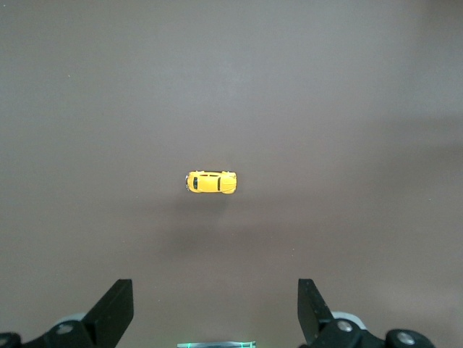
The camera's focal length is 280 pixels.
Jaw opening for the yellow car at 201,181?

Approx. 0.045 meters.

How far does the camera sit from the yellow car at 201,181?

Approx. 0.591 meters.

